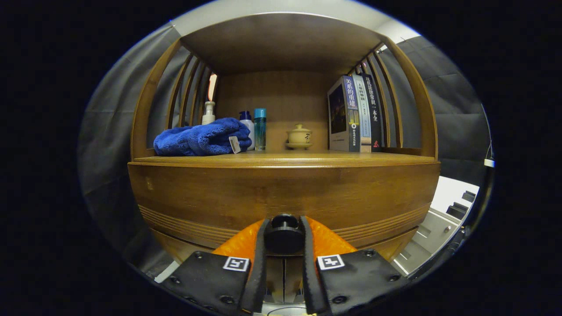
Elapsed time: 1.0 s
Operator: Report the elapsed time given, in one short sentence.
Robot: The elapsed time is 1.0 s.
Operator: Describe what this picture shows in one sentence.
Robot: A fisheye view shows a gripper with orange and black fingers in front of a wooden shelf unit holding a folded blue cloth, some bottles, a small lidded pot and a row of upright books.
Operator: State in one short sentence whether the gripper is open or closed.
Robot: The gripper looks open, with a gap between its fingers.
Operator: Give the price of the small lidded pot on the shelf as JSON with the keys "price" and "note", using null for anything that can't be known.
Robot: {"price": null, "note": "The price of the pot can't be told from the photo."}
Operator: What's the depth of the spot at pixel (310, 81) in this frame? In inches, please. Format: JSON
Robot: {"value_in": 19.3}
